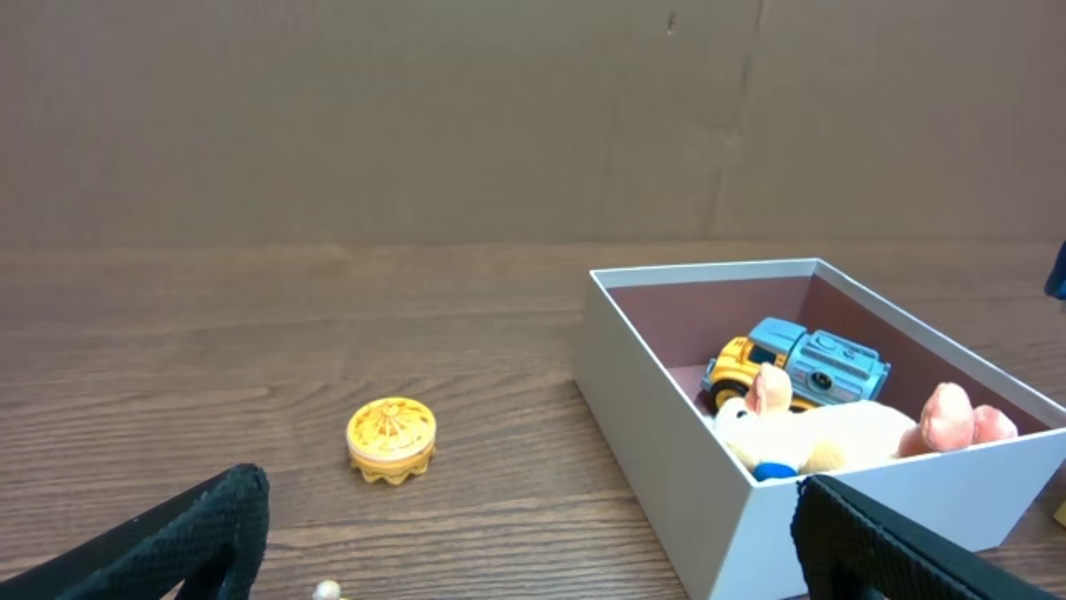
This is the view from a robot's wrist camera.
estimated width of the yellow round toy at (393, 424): 49 mm.
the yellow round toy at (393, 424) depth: 318 mm.
